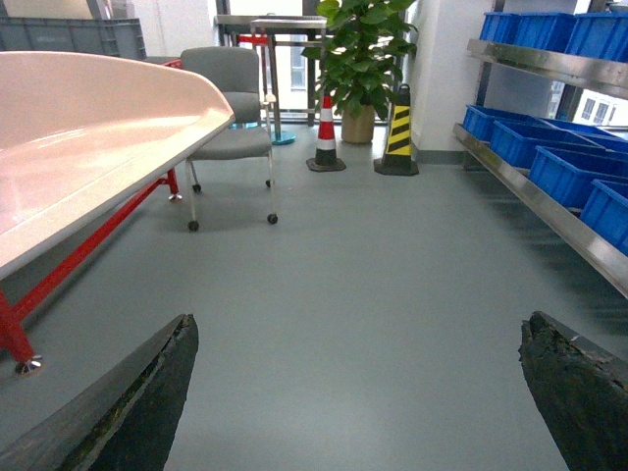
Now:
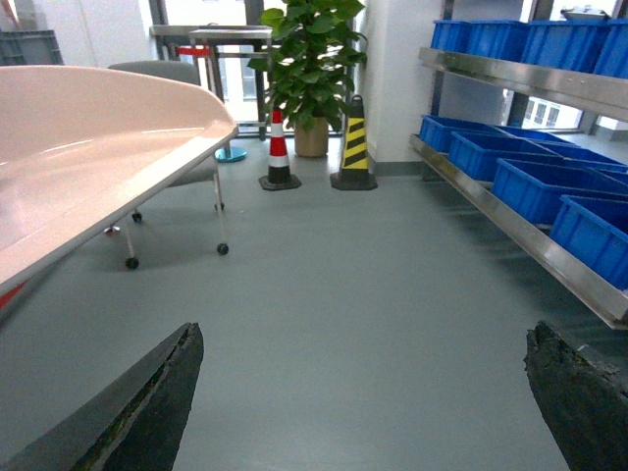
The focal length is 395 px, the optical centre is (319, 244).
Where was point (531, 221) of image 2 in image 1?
[563, 204]
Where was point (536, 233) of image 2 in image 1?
[567, 215]
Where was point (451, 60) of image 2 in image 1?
[499, 51]
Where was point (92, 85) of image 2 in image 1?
moved
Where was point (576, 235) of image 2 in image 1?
[604, 216]
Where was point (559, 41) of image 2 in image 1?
[603, 33]
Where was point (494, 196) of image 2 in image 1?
[530, 182]
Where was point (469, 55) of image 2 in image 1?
[516, 46]
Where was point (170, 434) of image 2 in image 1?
on the gripper
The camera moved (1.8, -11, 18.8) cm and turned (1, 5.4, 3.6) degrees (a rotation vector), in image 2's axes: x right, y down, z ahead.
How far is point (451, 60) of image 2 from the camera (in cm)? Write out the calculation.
Match in image 1: (499, 51)
Lens distortion: small
Corrected for the turn = (499, 51) rotated by (-1, -5.4, -3.6) degrees = (443, 57)
Shift in x = 443 - 451 = -8 px, too small to triangulate
Depth ≈ 222.7 cm
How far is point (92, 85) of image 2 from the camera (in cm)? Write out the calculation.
Match in image 1: it moved, so can't triangulate
Depth ≈ 29.1 cm
